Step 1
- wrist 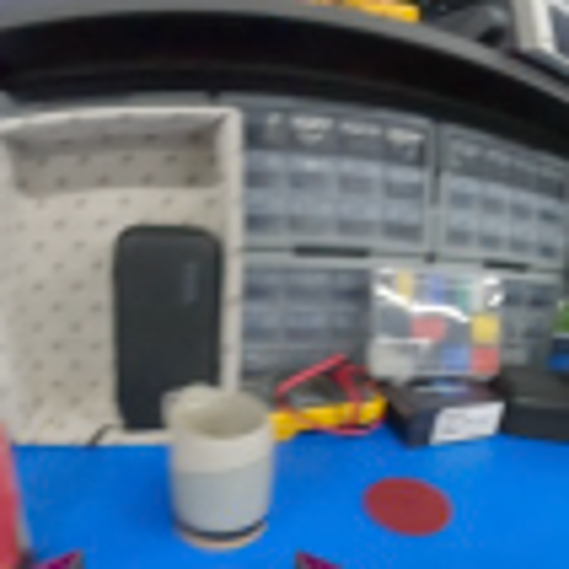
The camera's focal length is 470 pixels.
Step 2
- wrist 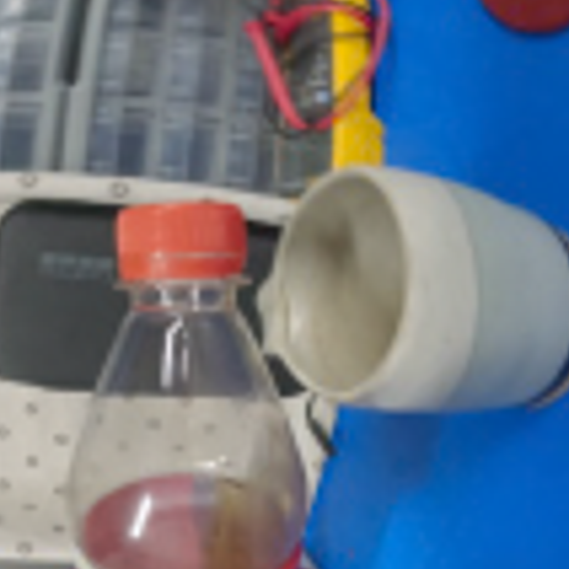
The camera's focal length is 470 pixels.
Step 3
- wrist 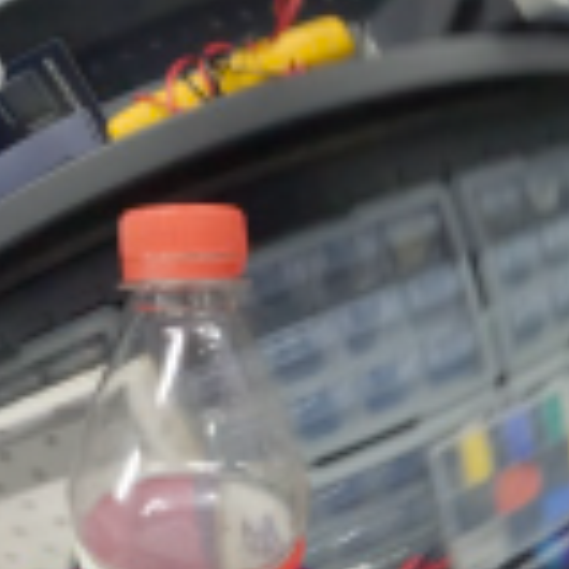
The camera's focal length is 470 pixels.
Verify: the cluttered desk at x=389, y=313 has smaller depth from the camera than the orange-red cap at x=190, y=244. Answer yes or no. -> no
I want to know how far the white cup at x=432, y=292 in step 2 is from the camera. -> about 11.6 centimeters
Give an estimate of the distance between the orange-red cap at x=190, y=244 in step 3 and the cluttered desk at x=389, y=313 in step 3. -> about 30.3 centimeters
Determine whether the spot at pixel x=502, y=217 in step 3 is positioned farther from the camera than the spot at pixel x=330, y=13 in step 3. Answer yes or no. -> no
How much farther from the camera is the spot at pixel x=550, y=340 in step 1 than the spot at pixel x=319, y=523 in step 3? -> 29.0 centimeters
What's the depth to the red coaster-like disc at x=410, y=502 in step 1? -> about 41.1 centimeters
